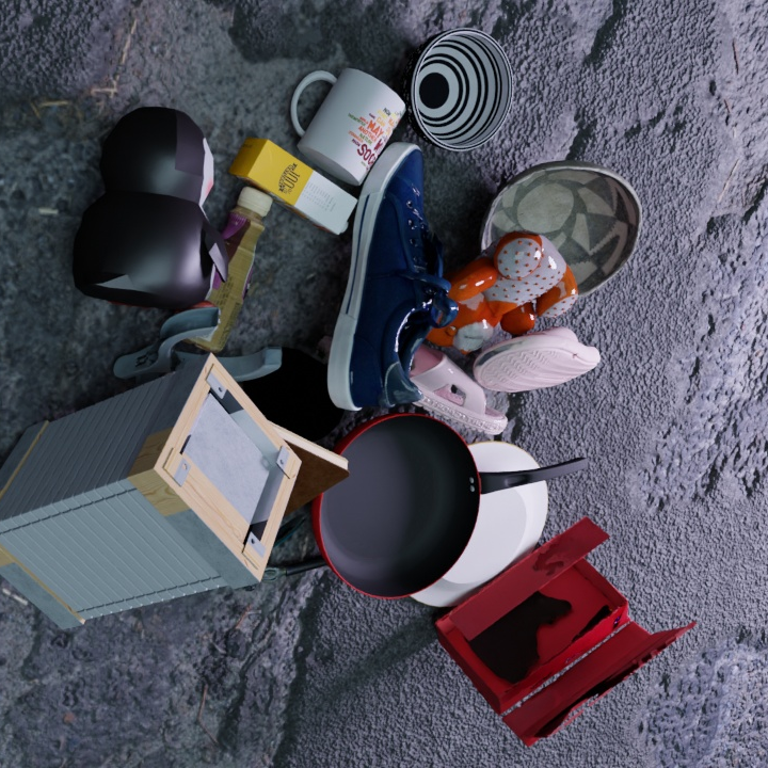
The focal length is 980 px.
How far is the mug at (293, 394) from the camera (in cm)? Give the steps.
Opposite edges: (279, 349), (341, 420)
Actual size across the line of sight ≈ 10.0 cm
Size in pixels = √((341 - 279)² + (420 - 349)²) = 94 px
Depth = focal length × actual size / size in pixels = 980 × 10.0 / 94 = 104.3 cm
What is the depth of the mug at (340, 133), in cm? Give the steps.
Opposite edges: (372, 75), (316, 168)
Actual size across the line of sight ≈ 10.9 cm
Size in pixels = √((372 - 316)² + (168 - 75)²) = 109 px
Depth = focal length × actual size / size in pixels = 980 × 10.9 / 109 = 98.0 cm
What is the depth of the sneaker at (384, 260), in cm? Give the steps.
Opposite edges: (412, 143), (363, 409)
Actual size across the line of sight ≈ 27.1 cm
Size in pixels = √((412 - 363)² + (409 - 143)²) = 270 px
Depth = focal length × actual size / size in pixels = 980 × 27.1 / 270 = 98.4 cm
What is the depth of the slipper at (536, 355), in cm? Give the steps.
Opposite edges: (474, 379), (596, 348)
Actual size across the line of sight ≈ 14.4 cm
Size in pixels = √((596 - 474)² + (379 - 348)²) = 126 px
Depth = focal length × actual size / size in pixels = 980 × 14.4 / 126 = 112.0 cm
